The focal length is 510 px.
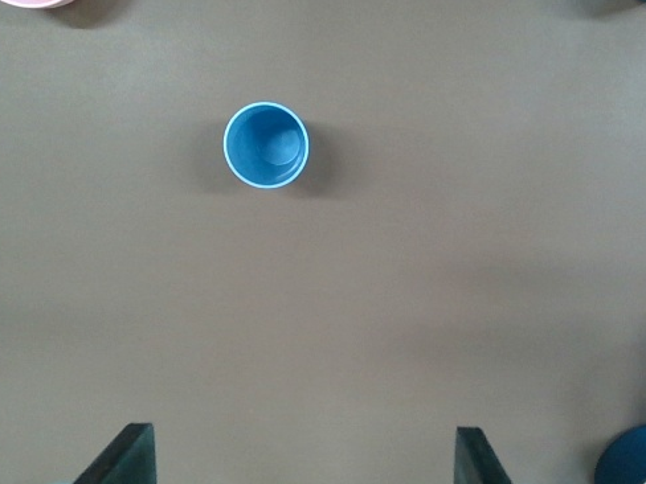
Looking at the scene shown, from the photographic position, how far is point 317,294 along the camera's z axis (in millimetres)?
615

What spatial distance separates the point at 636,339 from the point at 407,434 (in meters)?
0.311

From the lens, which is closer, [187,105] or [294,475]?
[187,105]

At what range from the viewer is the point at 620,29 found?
21.32 inches

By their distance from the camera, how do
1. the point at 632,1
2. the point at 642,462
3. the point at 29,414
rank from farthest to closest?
the point at 29,414
the point at 642,462
the point at 632,1

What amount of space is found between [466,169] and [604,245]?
19.1 cm

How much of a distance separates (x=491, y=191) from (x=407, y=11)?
0.218m

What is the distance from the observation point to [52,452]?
67.2 cm

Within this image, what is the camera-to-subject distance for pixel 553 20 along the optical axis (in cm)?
54.2

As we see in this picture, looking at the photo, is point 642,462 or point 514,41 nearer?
point 514,41

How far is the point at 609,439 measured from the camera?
0.648 m

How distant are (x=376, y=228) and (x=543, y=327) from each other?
0.242 metres

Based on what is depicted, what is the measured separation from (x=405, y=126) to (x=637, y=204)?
288 mm

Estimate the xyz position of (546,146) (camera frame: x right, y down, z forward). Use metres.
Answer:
(0.252, -0.109, 0.570)

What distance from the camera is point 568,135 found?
56.7 cm

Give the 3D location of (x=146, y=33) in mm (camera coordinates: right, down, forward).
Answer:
(-189, -223, 557)

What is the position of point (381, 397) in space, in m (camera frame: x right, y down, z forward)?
(0.075, 0.197, 0.642)

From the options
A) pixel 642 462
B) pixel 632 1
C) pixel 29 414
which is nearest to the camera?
pixel 632 1

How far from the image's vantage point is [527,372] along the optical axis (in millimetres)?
630

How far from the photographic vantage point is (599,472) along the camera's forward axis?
25.59 inches

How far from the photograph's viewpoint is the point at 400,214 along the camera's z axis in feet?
1.943

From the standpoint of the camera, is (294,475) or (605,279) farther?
(294,475)

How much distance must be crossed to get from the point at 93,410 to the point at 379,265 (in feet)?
1.343
